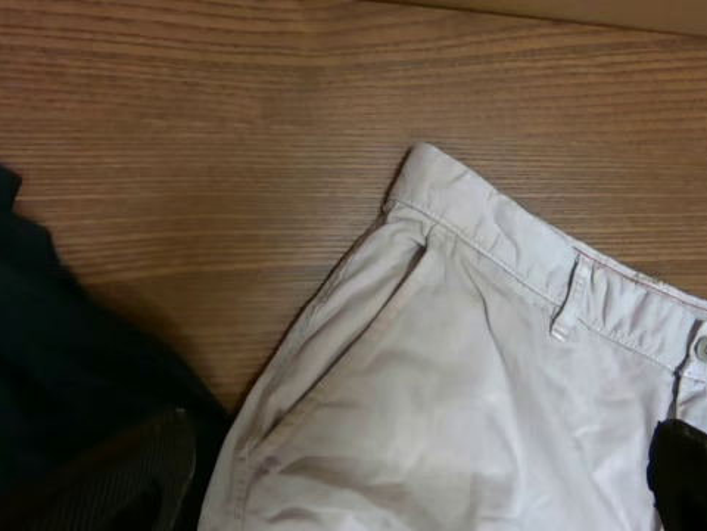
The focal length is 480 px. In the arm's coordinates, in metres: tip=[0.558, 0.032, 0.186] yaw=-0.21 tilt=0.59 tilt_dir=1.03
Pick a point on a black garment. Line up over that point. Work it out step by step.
Black garment: at (64, 376)
Where the gripper would land: (354, 354)
Offset right in the image ~ -0.145 m
Offset up in the image ~ -0.009 m
Image right, in the arm's axes = (cos(yaw), sin(yaw)) = (cos(-0.21), sin(-0.21)) = (0.978, -0.208)
Image up, in the arm's axes = (-sin(yaw), cos(yaw)) = (0.208, 0.978)
Move = offset right * image right + offset up * image up = -0.145 * (0.978, -0.208) + (-0.009) * (0.208, 0.978) = (-0.144, 0.021) m
New position = tip + move = (0.558, 0.032) + (-0.144, 0.021) = (0.414, 0.053) m
Length of the move = sqrt((-0.144)**2 + 0.021**2) = 0.146 m
Lined up before the move (within 0.02 m)? 0.146 >= 0.02, so no
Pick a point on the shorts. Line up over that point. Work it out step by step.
Shorts: at (486, 362)
Where the gripper would land: (354, 354)
Offset right in the image ~ 0.082 m
Offset up in the image ~ -0.005 m
Image right, in the arm's axes = (cos(yaw), sin(yaw)) = (cos(-0.21), sin(-0.21)) = (0.978, -0.208)
Image up, in the arm's axes = (-sin(yaw), cos(yaw)) = (0.208, 0.978)
Move = offset right * image right + offset up * image up = 0.082 * (0.978, -0.208) + (-0.005) * (0.208, 0.978) = (0.079, -0.022) m
New position = tip + move = (0.558, 0.032) + (0.079, -0.022) = (0.637, 0.010) m
Length of the move = sqrt(0.079**2 + (-0.022)**2) = 0.082 m
Lined up before the move (within 0.02 m)? 0.082 >= 0.02, so no
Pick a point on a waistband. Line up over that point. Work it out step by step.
Waistband: at (653, 317)
Where the gripper would land: (354, 354)
Offset right in the image ~ 0.200 m
Offset up in the image ~ 0.022 m
Image right, in the arm's axes = (cos(yaw), sin(yaw)) = (cos(-0.21), sin(-0.21)) = (0.978, -0.208)
Image up, in the arm's axes = (-sin(yaw), cos(yaw)) = (0.208, 0.978)
Move = offset right * image right + offset up * image up = 0.200 * (0.978, -0.208) + 0.022 * (0.208, 0.978) = (0.200, -0.020) m
New position = tip + move = (0.558, 0.032) + (0.200, -0.020) = (0.758, 0.012) m
Length of the move = sqrt(0.200**2 + (-0.020)**2) = 0.201 m
Lined up before the move (within 0.02 m)? 0.201 >= 0.02, so no
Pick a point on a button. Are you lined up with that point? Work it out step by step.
Button: at (706, 348)
Where the gripper would land: (354, 354)
Offset right in the image ~ 0.240 m
Offset up in the image ~ 0.001 m
Image right, in the arm's axes = (cos(yaw), sin(yaw)) = (cos(-0.21), sin(-0.21)) = (0.978, -0.208)
Image up, in the arm's axes = (-sin(yaw), cos(yaw)) = (0.208, 0.978)
Move = offset right * image right + offset up * image up = 0.240 * (0.978, -0.208) + 0.001 * (0.208, 0.978) = (0.235, -0.049) m
New position = tip + move = (0.558, 0.032) + (0.235, -0.049) = (0.793, -0.017) m
Length of the move = sqrt(0.235**2 + (-0.049)**2) = 0.240 m
Lined up (within 0.02 m)? 0.240 >= 0.02, so no
